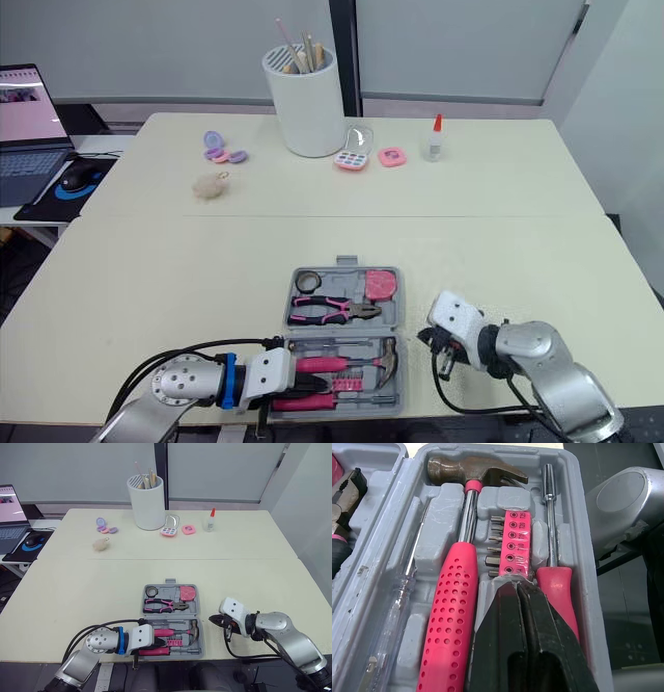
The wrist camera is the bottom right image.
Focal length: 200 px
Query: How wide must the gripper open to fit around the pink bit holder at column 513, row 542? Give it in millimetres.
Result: Around 16 millimeters
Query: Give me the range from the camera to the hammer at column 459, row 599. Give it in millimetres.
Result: Around 98 millimeters
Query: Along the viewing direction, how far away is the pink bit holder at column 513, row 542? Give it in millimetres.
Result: Around 116 millimeters
